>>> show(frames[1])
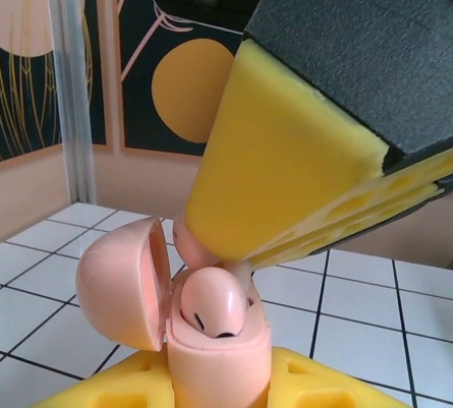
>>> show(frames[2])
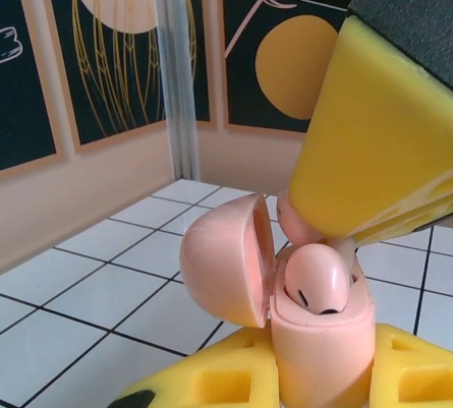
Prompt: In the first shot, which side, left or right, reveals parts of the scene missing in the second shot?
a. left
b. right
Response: b

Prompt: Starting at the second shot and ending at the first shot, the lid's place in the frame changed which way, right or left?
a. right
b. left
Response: b

